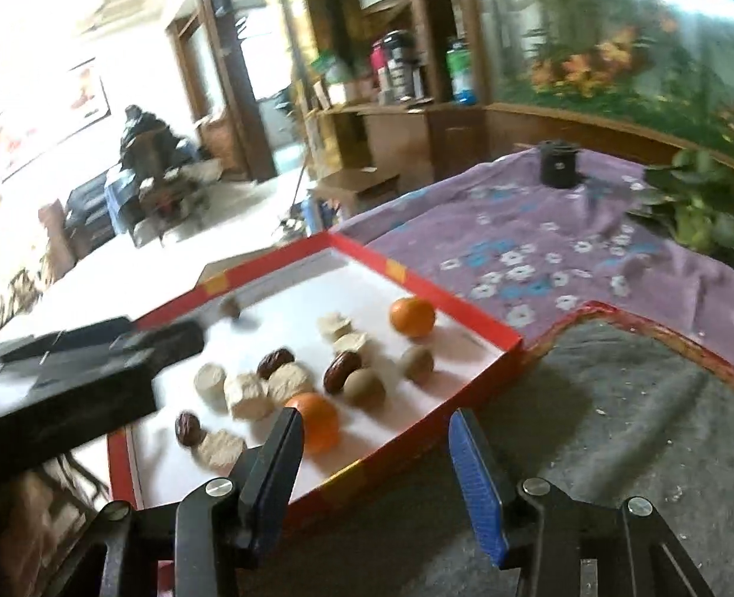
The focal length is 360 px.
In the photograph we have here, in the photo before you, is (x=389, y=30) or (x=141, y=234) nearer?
(x=389, y=30)

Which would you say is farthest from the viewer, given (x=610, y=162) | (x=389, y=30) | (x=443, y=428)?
(x=389, y=30)

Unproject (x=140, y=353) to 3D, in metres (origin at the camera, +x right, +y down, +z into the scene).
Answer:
(-0.074, 0.017, 0.101)

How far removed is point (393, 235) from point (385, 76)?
1605 millimetres

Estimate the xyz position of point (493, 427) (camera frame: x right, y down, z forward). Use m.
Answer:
(0.074, 0.075, 0.194)

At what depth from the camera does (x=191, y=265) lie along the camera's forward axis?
2.32m

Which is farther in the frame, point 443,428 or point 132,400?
point 443,428

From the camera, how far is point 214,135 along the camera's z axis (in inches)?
148.81

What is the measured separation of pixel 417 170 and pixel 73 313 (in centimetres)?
272.8

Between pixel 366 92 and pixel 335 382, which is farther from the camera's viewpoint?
pixel 366 92

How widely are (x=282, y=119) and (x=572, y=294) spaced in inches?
184.45

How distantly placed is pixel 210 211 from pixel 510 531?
3.68m

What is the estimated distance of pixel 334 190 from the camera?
1520 mm

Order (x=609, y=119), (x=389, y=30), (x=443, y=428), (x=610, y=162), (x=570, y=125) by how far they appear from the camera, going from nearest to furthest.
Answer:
(x=443, y=428) → (x=610, y=162) → (x=609, y=119) → (x=570, y=125) → (x=389, y=30)

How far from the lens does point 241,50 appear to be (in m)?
2.90

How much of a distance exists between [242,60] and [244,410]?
3919mm

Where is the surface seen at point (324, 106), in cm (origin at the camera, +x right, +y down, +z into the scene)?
(-24.8, -112.3, 189.5)

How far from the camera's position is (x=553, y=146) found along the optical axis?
0.46m

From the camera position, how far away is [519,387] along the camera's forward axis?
0.21 metres

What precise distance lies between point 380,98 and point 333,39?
2.187 feet

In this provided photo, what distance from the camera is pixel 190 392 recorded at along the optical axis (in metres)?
0.25

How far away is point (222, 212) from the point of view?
309.1 centimetres

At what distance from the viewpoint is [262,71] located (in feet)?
12.16
